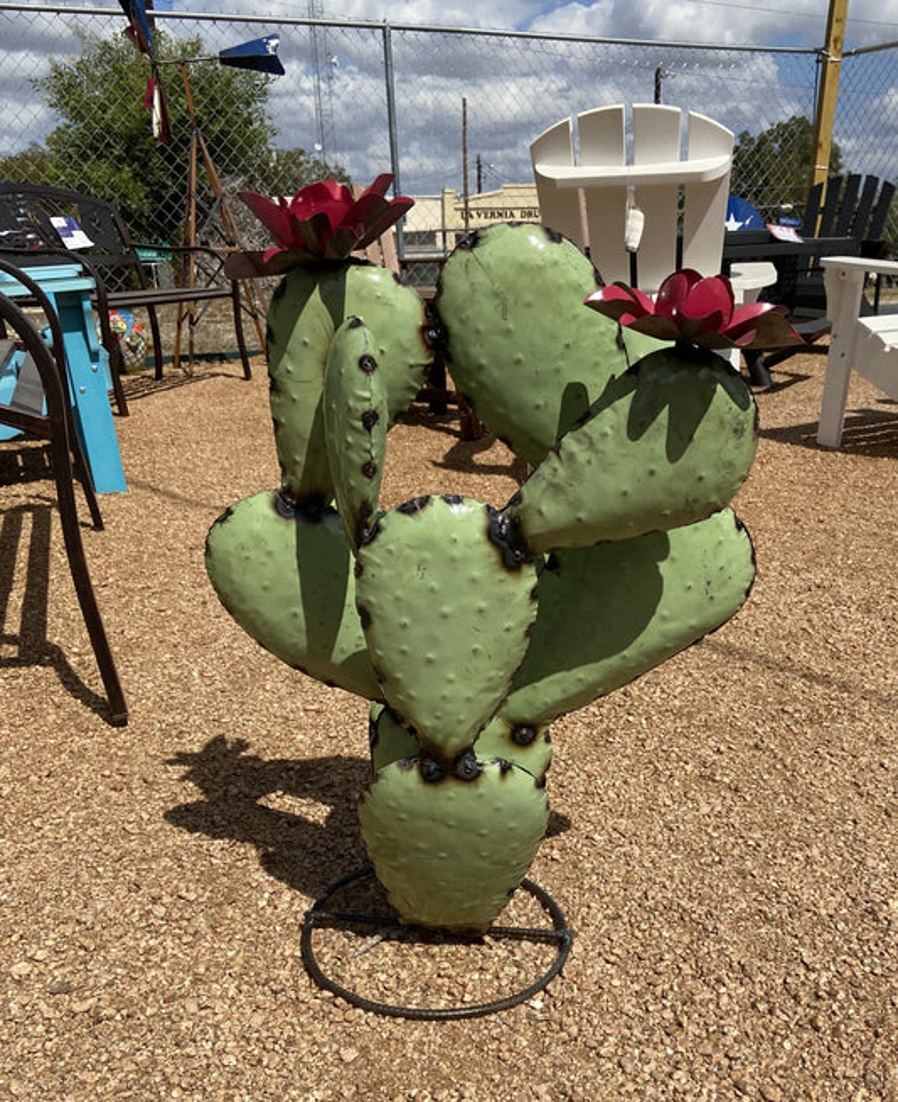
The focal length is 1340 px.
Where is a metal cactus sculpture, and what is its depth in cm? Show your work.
Pixel: (475, 563)
Edges: (440, 927), (516, 230)
Size in the image = √((516 − 440)² + (927 − 230)²) = 701 px
Actual size ≈ 84.0 cm
Depth = focal length × actual size ÷ size in the image = 1340 × 84.0 ÷ 701 = 160.6 cm
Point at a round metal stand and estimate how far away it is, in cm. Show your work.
Pixel: (393, 922)
Edges: (302, 949), (565, 959)
Size in the image = √((565 − 302)² + (959 − 949)²) = 263 px
Actual size ≈ 35.3 cm
Depth = focal length × actual size ÷ size in the image = 1340 × 35.3 ÷ 263 = 179.9 cm
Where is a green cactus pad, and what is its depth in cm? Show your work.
Pixel: (443, 615)
Edges: (437, 497), (450, 757)
Size in the image = √((450 − 437)² + (757 − 497)²) = 260 px
Actual size ≈ 30.4 cm
Depth = focal length × actual size ÷ size in the image = 1340 × 30.4 ÷ 260 = 156.7 cm
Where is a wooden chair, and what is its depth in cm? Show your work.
Pixel: (642, 192)
Edges: (545, 132), (774, 277)
Size in the image = √((774 − 545)² + (277 − 132)²) = 271 px
Actual size ≈ 78.8 cm
Depth = focal length × actual size ÷ size in the image = 1340 × 78.8 ÷ 271 = 389.6 cm
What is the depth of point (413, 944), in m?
1.813
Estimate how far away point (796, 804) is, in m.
2.070
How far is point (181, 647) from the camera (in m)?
2.640
